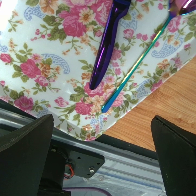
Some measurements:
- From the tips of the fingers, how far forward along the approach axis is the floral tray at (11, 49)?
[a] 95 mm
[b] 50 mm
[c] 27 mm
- [a]
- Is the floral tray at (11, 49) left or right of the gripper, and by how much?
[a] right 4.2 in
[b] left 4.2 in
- [b]
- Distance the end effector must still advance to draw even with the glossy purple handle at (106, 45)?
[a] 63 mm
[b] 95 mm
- [b]
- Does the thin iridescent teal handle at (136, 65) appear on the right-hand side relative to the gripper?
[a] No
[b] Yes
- [b]
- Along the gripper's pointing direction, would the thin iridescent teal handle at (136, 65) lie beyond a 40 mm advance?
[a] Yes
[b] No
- [a]
